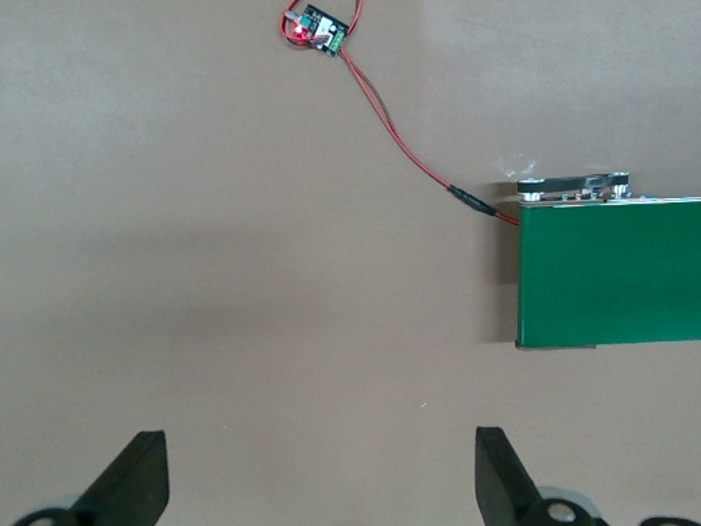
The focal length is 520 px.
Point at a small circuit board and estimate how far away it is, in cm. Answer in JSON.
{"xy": [318, 24], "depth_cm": 54.1}
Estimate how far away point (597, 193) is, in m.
0.533
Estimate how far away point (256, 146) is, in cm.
57.9
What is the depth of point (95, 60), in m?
0.562
